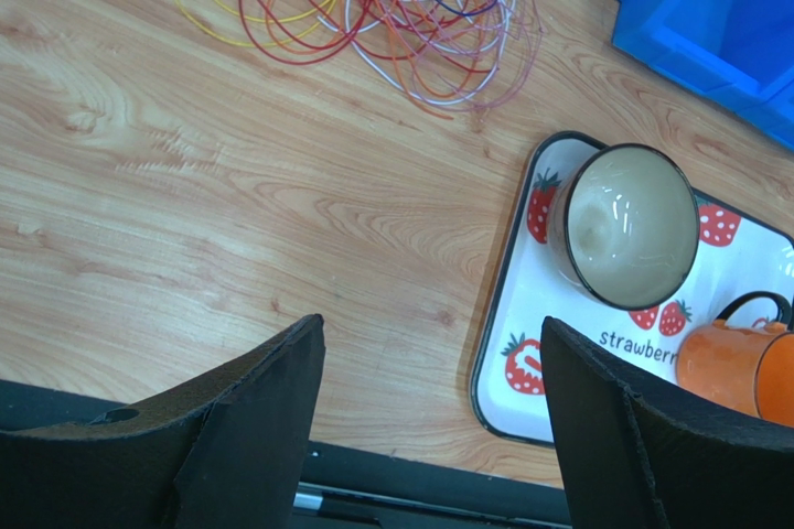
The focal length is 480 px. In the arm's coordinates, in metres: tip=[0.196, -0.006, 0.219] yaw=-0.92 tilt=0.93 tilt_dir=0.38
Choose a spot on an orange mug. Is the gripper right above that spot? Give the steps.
Orange mug: pixel (752, 369)
Spot straight below the gripper: (333, 293)
Offset right in the image ≈ 0.329 m
Offset up in the image ≈ -0.060 m
Image right, in the arm's axes = (cos(yaw), sin(yaw)) = (cos(-0.92), sin(-0.92)) = (0.606, -0.796)
Image up, in the arm's axes = (-sin(yaw), cos(yaw)) = (0.796, 0.606)
Move = offset right · image right + offset up · image up = 0.329 · (0.606, -0.796) + (-0.060) · (0.796, 0.606) = (0.152, -0.298) m
New position = tip + move = (0.196, -0.006) + (0.152, -0.298) = (0.348, -0.304) m
Distance to move = √(0.152² + (-0.298)²) = 0.335 m
Lined up (within 0.02 m)? 0.335 ≥ 0.02, so no
